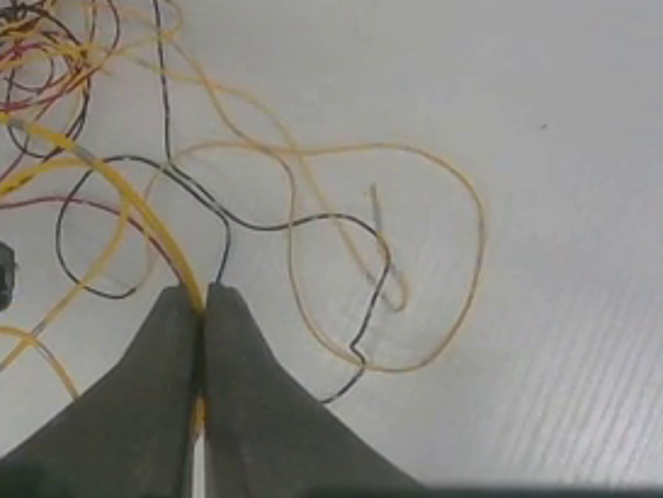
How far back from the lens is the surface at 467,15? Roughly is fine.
Roughly 41 centimetres.
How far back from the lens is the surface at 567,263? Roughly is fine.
Roughly 39 centimetres.
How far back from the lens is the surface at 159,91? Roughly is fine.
Roughly 42 centimetres.
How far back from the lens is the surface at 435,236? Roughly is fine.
Roughly 40 centimetres.
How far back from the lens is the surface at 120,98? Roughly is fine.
Roughly 42 centimetres.
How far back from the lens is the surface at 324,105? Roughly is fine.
Roughly 41 centimetres.
